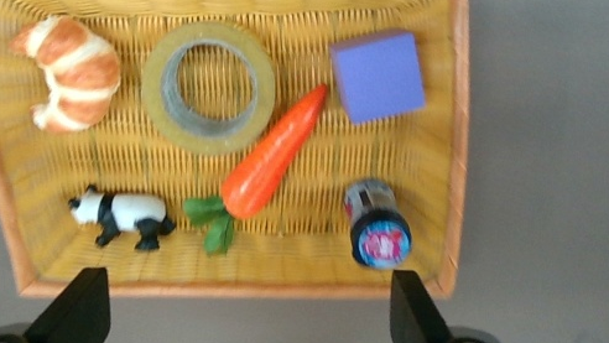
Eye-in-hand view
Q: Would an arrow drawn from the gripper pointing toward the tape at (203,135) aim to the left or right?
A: left
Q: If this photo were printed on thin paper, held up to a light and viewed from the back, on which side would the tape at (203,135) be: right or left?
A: right
